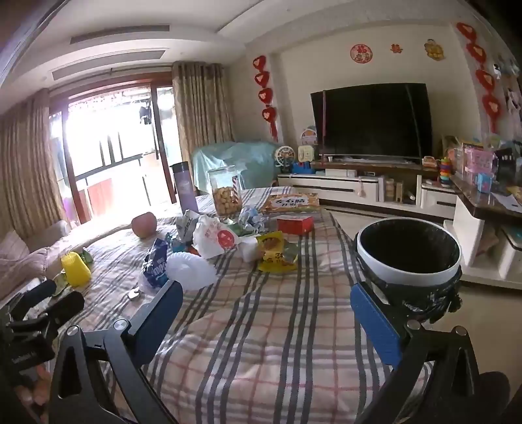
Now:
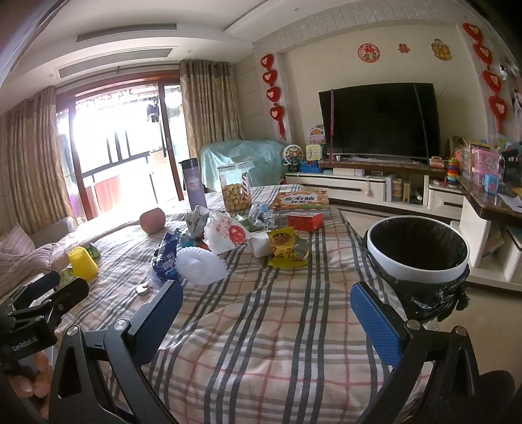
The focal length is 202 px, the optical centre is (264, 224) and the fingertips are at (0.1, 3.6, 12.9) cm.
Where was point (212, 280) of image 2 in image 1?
[202, 285]
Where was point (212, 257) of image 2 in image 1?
[202, 262]
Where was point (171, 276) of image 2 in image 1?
[161, 281]
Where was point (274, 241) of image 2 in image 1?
[263, 245]
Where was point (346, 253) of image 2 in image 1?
[336, 257]
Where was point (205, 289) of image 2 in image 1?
[195, 294]
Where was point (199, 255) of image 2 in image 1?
[189, 260]
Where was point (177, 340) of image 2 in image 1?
[168, 346]
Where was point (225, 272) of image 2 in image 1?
[215, 277]
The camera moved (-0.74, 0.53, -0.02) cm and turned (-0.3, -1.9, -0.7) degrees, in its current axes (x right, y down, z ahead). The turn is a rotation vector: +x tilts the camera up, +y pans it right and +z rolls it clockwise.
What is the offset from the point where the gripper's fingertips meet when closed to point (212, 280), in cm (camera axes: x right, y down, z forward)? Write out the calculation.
In image 1: (202, 285)
Lens distortion: small
Without the rotation = (202, 285) rotated by (0.3, 1.9, 0.7) degrees = (209, 283)
Parallax in x = 209 - 212 = -3 px, too small to triangulate
Depth by eye ≈ 31.2 cm
Right of the camera ≈ -8.5 cm
Down from the camera ≈ 9.2 cm
From the fingertips = (right, down, depth) - fingertips = (-8.5, 9.2, 31.2) - (0.1, 3.6, 12.9) = (-8.6, 5.6, 18.3) cm
Between the fingers? no
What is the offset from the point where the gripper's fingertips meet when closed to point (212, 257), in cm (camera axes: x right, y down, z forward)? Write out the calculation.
In image 1: (202, 262)
Lens distortion: small
Without the rotation = (202, 262) rotated by (0.3, 1.9, 0.7) degrees = (209, 260)
Parallax in x = 209 - 212 = -3 px, too small to triangulate
Depth by eye ≈ 31.8 cm
Right of the camera ≈ -8.4 cm
Down from the camera ≈ 5.4 cm
From the fingertips = (right, down, depth) - fingertips = (-8.4, 5.4, 31.8) - (0.1, 3.6, 12.9) = (-8.5, 1.8, 18.9) cm
Between the fingers? no
